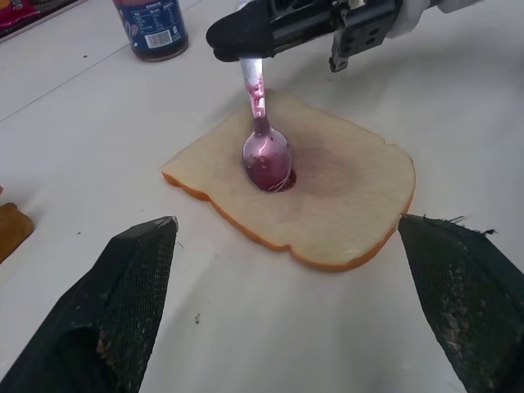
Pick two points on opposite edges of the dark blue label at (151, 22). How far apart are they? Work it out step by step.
Real size ≈ 5.2 cm
Edges: (125, 29), (180, 15)
Apparent size = √((180 - 125)² + (29 - 15)²) = 57 px
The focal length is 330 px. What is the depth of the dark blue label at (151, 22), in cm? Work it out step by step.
Depth = focal length × real size / apparent size = 330 × 5.2 / 57 = 30.1 cm
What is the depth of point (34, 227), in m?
0.199
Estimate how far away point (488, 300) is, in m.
0.064
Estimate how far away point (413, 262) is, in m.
0.095
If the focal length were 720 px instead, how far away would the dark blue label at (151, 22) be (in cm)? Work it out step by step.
Depth = focal length × real size / apparent size = 720 × 5.2 / 57 = 65.7 cm
